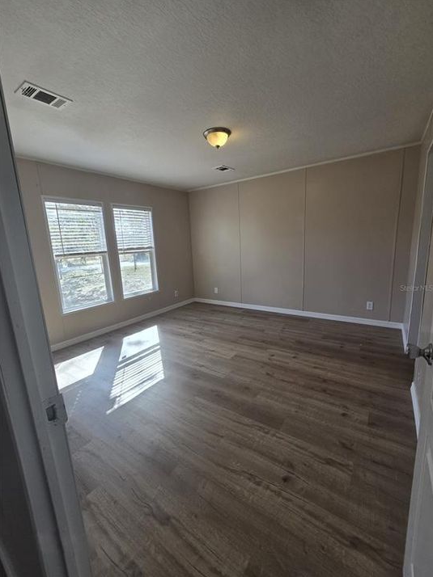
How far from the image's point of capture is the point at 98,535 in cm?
124

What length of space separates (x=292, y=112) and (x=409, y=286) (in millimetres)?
2586

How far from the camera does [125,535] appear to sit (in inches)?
48.9

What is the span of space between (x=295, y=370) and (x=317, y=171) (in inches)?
124

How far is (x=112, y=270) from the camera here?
4.15 meters

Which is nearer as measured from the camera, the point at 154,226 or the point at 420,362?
the point at 420,362

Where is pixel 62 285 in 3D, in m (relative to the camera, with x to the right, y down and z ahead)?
(-2.26, -0.04, 3.57)

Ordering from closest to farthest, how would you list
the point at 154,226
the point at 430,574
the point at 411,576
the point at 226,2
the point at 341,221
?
1. the point at 430,574
2. the point at 411,576
3. the point at 226,2
4. the point at 341,221
5. the point at 154,226

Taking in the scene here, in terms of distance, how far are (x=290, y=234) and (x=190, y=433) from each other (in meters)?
3.59

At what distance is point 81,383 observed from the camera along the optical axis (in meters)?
2.64

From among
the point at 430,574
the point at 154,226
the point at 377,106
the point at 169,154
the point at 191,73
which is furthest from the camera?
the point at 154,226

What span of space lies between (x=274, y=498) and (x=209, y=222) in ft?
15.7

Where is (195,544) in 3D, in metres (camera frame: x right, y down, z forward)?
(-0.10, 1.25, 1.19)

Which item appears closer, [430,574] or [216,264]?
[430,574]

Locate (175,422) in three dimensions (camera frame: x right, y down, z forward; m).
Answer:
(-0.34, 1.10, 2.00)

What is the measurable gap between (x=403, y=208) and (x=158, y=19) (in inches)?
143

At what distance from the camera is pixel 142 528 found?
49.8 inches

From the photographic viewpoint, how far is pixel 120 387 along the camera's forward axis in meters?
2.53

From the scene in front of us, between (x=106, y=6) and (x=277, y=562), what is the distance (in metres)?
2.79

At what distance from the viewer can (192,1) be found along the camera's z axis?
3.96 ft

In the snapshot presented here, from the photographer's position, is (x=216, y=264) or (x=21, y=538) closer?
(x=21, y=538)

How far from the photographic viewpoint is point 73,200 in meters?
3.57

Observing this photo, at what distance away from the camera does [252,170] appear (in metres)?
4.15
